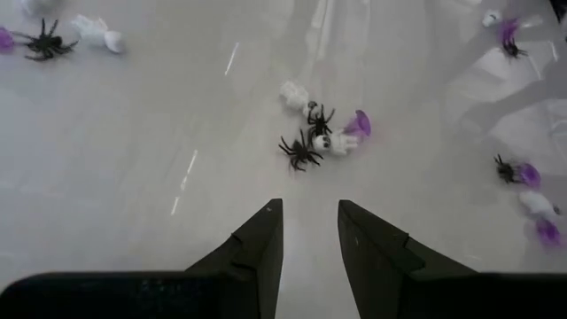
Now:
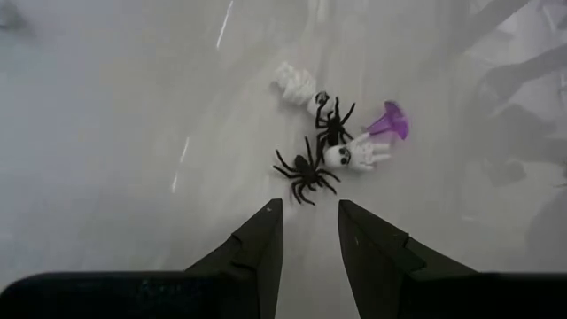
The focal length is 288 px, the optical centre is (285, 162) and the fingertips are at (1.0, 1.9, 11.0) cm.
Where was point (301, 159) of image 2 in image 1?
[297, 143]
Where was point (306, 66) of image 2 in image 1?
[304, 85]
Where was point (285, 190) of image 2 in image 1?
[286, 164]
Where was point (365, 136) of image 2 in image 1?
[341, 131]
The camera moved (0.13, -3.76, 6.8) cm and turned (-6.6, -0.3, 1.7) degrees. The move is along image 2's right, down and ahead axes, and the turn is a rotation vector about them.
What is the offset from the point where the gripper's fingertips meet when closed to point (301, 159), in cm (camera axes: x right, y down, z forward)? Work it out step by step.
In image 1: (297, 143)
Lens distortion: small
Corrected for the turn = (297, 143) rotated by (6.6, 0.3, -1.7) degrees = (298, 109)
Parallax in y = 109 - 159 = -50 px
Pixels from centre = 109 - 162 = -53 px
Depth = (focal length · move down - pixels from centre · move ahead) / parallax = (288 · (-3.76) - (-53) · 6.8) / (-50) = (-1082.88 - (-360.4)) / (-50) = -722.48 / (-50) = 14.4 cm
Right of the camera = (x - centre x) · depth / focal length = (301 - 285) · 14.4 / 288 = 0.8 cm
Down from the camera = (y - centre y) · depth / focal length = (159 - 162) · 14.4 / 288 = -0.2 cm
From the fingertips = (right, down, depth) - fingertips = (0.8, -0.2, 14.4) - (1.0, 1.9, 11.0) = (-0.2, -2.1, 3.4) cm
Would closing now pinch that exact spot? no
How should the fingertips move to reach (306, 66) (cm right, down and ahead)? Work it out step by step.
In image 1: (304, 85)
Lens distortion: small
Corrected for the turn = (304, 85) rotated by (6.6, 0.3, -1.7) degrees = (303, 48)
Parallax in y = 48 - 66 = -18 px
Pixels from centre = 48 - 162 = -114 px
Depth = (focal length · move down - pixels from centre · move ahead) / parallax = (288 · (-3.76) - (-114) · 6.8) / (-18) = (-1082.88 - (-775.2)) / (-18) = -307.68 / (-18) = 17.1 cm
Right of the camera = (x - centre x) · depth / focal length = (306 - 285) · 17.1 / 288 = 1.2 cm
Down from the camera = (y - centre y) · depth / focal length = (66 - 162) · 17.1 / 288 = -5.7 cm
From the fingertips = (right, down, depth) - fingertips = (1.2, -5.7, 17.1) - (1.0, 1.9, 11.0) = (0.2, -7.6, 6.1) cm
Would closing now pinch that exact spot? no
